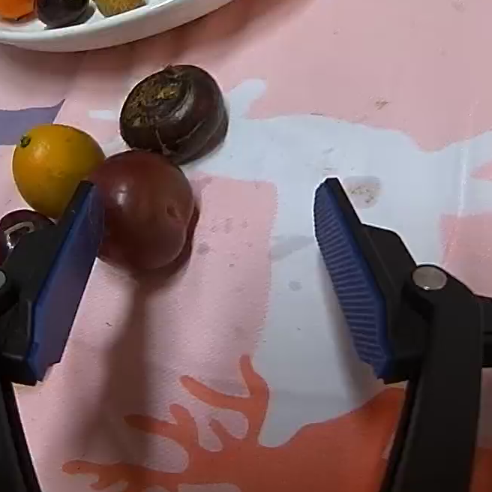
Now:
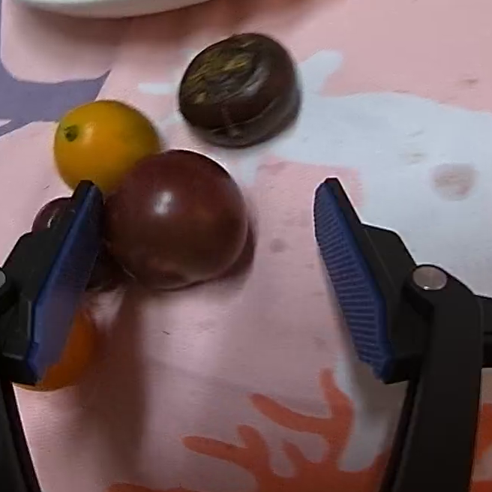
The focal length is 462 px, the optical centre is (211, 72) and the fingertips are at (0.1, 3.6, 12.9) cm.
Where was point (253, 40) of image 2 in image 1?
[183, 71]
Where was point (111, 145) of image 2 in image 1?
[60, 159]
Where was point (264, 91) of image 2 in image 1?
[190, 115]
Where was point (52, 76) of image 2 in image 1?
[15, 104]
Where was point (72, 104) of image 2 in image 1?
[30, 127]
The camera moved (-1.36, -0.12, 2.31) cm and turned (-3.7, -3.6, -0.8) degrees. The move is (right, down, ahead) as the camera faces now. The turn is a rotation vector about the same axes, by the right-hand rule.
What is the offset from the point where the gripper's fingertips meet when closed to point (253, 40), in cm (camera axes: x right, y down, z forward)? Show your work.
In image 1: (183, 71)
Lens distortion: small
Without the rotation = (183, 71) rotated by (3.7, 3.6, 0.8) degrees = (212, 41)
Shift in x = 212 - 253 = -41 px
Pixels from centre = 212 - 211 = 1 px
Depth = (focal length * move right - pixels from centre * move ahead) / shift = (462 * (-1.36) - 1 * 2.31) / (-41) = (-628.32 - 2.31) / (-41) = -630.63 / (-41) = 15.4 cm
Right of the camera = (x - centre x) * depth / focal length = (253 - 211) * 15.4 / 462 = 1.4 cm
Down from the camera = (y - centre y) * depth / focal length = (40 - 72) * 15.4 / 462 = -1.1 cm
From the fingertips = (right, down, depth) - fingertips = (1.4, -1.1, 15.4) - (0.1, 3.6, 12.9) = (1.3, -4.7, 2.5) cm
Between the fingers? no
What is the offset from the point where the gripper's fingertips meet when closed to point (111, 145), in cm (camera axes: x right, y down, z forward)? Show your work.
In image 1: (60, 159)
Lens distortion: too large to triangulate
Depth by eye ~ 13.7 cm
Right of the camera = (x - centre x) * depth / focal length = (111 - 211) * 13.7 / 462 = -3.0 cm
Down from the camera = (y - centre y) * depth / focal length = (145 - 72) * 13.7 / 462 = 2.2 cm
From the fingertips = (right, down, depth) - fingertips = (-3.0, 2.2, 13.7) - (0.1, 3.6, 12.9) = (-3.1, -1.4, 0.8) cm
Between the fingers? maybe
